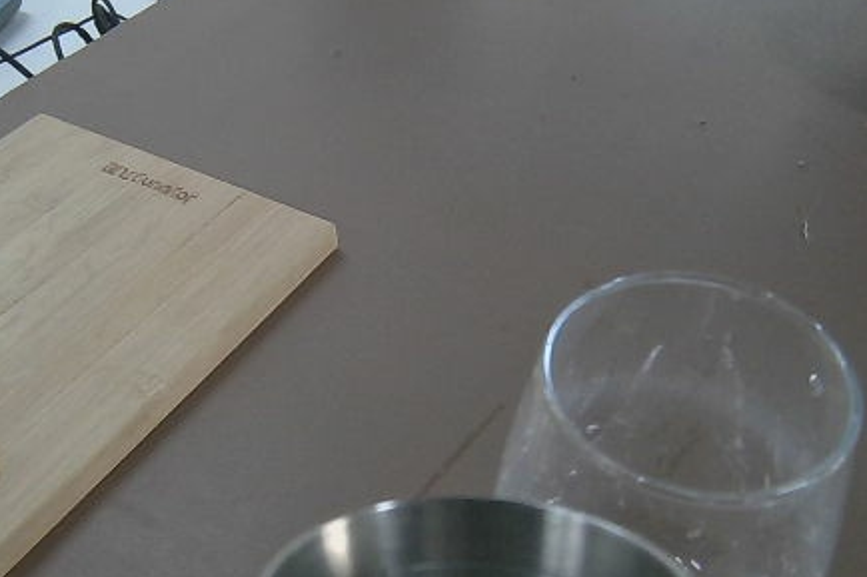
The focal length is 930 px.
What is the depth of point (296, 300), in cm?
49.5
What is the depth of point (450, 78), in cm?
64.1
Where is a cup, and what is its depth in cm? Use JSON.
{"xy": [690, 412], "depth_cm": 22.8}
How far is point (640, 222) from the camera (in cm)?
52.4
